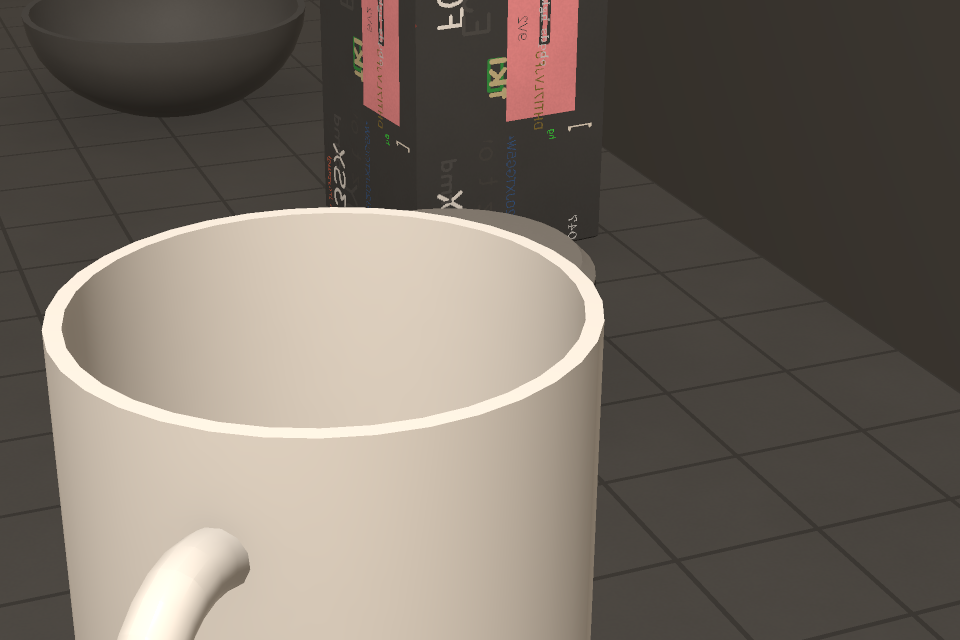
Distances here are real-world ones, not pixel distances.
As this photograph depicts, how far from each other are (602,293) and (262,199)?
148mm

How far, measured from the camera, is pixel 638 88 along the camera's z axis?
49.47 inches

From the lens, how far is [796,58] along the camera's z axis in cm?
105.1

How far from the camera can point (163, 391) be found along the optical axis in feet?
1.03

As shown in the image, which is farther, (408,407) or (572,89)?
(572,89)

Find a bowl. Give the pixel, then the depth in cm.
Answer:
(163, 66), 67.9 cm

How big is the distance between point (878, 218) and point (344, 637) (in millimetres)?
794

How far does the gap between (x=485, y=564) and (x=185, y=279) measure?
3.50 inches

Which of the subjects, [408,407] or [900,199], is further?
[900,199]

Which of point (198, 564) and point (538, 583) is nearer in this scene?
point (198, 564)

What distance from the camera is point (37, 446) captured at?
458 millimetres

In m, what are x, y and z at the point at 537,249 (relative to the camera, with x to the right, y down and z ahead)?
(0.010, -0.012, 0.300)

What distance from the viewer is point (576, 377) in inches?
10.19

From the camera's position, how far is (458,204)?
56.5 centimetres

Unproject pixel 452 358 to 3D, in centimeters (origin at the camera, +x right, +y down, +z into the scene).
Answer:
(-0.5, 0.7, 32.3)

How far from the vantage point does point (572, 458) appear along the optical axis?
264 mm

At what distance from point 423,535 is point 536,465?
0.02m

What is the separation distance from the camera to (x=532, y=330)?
306 millimetres
